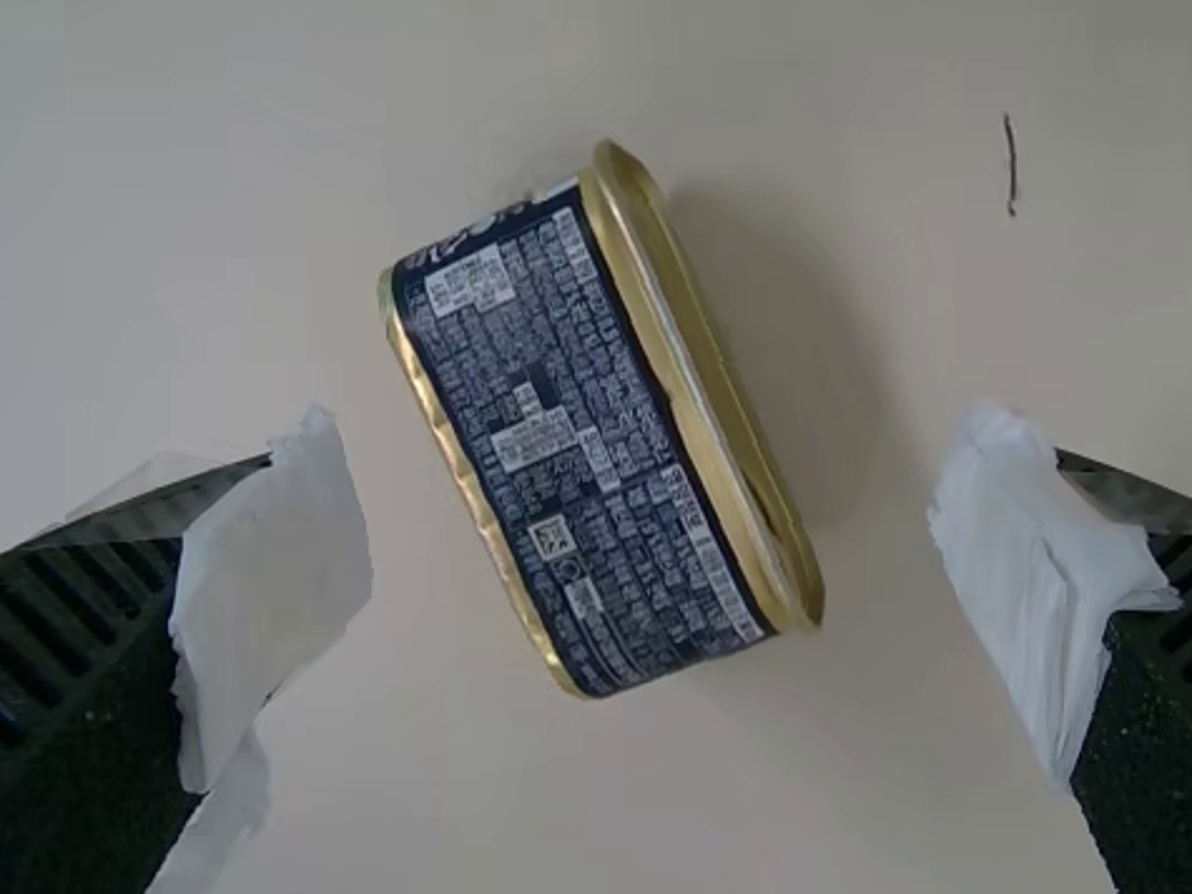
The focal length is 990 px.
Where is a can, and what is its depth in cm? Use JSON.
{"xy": [553, 342], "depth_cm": 17.2}
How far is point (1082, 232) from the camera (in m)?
0.215
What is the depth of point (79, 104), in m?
0.227
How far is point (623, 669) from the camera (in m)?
0.186
